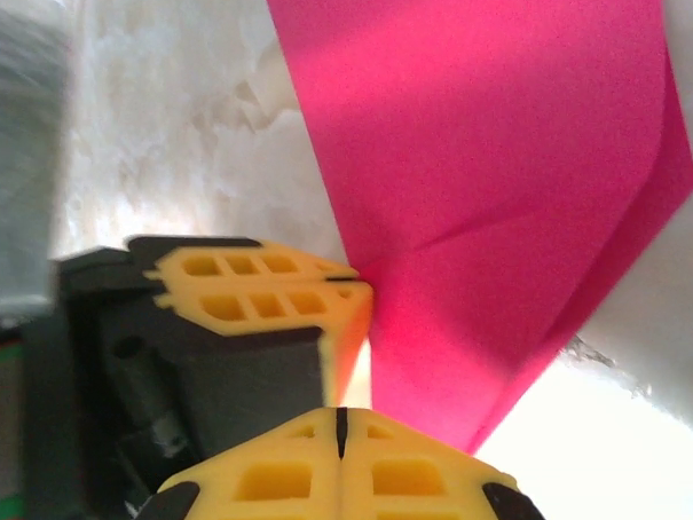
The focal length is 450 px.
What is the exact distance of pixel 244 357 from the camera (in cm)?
9.7

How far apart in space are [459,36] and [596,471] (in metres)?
0.111

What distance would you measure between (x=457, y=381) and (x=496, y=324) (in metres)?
0.023

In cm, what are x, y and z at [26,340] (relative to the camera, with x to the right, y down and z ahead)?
(-6.7, 1.7, 9.3)

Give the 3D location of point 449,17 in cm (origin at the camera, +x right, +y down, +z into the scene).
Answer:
(2.6, -6.0, 11.2)

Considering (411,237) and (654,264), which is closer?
(654,264)

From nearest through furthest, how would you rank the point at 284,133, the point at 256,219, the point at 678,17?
1. the point at 678,17
2. the point at 284,133
3. the point at 256,219

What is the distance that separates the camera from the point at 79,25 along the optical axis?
0.270 metres

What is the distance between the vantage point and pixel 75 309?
100mm

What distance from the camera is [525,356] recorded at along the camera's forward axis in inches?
4.48

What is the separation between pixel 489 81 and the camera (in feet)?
0.354

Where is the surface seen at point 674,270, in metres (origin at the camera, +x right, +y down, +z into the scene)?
(0.066, 0.002, 0.090)

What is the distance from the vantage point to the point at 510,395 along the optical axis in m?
0.119

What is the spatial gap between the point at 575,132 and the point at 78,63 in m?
0.304

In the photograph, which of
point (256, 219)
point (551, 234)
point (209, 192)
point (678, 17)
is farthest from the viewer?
point (209, 192)

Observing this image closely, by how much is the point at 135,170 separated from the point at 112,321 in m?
0.178

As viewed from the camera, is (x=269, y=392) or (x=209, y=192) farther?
(x=209, y=192)

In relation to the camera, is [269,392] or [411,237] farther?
[411,237]

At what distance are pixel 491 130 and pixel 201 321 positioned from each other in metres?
0.083

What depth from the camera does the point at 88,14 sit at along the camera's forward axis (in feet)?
0.847

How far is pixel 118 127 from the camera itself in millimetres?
258

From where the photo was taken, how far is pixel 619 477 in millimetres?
105
